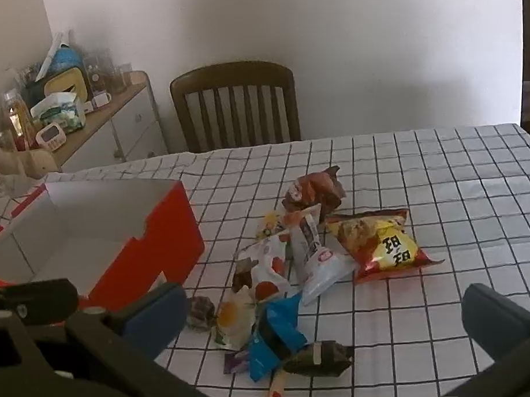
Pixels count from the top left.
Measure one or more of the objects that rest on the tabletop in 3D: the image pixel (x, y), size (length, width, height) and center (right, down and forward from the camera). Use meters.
1. blue snack bag: [276, 337], [0.067, 0.055, 0.047], [0.007, 0.128, 0.386] m

